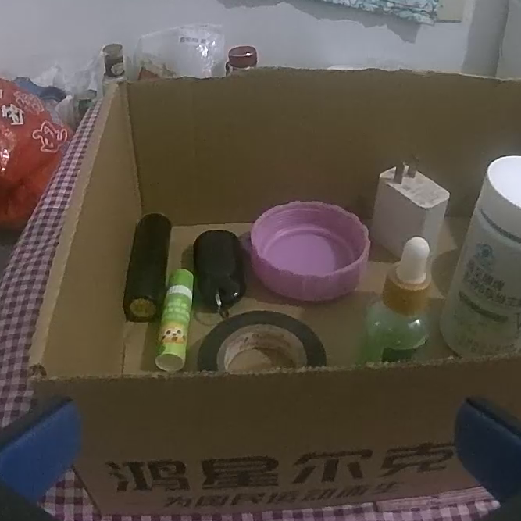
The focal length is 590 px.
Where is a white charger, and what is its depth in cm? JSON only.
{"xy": [412, 206], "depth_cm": 42.6}
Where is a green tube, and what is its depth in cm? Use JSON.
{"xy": [173, 315], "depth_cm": 42.5}
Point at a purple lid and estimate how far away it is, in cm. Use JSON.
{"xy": [310, 261], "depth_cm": 46.9}
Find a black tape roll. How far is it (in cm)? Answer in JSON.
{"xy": [263, 351], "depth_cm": 40.5}
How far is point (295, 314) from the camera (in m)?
0.44
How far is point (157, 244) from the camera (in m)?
0.48
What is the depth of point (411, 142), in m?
0.45
